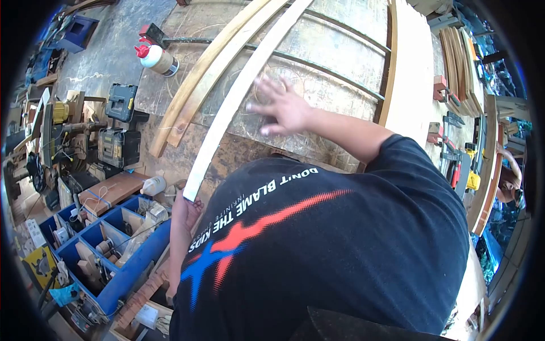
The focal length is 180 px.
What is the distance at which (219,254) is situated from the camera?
0.213 m

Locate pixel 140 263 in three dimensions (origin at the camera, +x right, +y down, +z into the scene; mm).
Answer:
(-724, 490, 699)

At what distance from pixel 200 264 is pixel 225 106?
381 millimetres

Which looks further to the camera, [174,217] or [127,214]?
[127,214]

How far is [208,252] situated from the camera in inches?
8.77

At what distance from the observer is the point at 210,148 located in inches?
17.98

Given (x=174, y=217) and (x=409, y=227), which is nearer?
(x=409, y=227)

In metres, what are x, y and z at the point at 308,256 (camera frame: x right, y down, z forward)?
(0.039, 0.078, 0.155)

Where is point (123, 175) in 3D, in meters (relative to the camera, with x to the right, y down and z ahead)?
(-1.441, -0.005, 1.301)

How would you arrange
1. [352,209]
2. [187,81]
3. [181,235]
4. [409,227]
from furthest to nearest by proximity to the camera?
[181,235], [187,81], [352,209], [409,227]

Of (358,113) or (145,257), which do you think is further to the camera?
(145,257)

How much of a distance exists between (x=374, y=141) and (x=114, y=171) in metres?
1.941

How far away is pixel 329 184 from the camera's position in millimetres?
223

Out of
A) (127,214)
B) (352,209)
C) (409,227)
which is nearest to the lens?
(409,227)

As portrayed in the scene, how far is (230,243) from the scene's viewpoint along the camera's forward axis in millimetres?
225

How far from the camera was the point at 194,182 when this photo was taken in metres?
0.479

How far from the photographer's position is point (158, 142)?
440mm

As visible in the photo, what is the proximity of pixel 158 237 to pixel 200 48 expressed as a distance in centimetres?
109.7

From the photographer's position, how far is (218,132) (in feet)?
1.468

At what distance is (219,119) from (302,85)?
0.274m

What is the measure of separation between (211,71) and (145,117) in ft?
4.458

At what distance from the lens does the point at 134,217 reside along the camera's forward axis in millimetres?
955

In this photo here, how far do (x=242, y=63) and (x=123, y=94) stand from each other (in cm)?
130.4
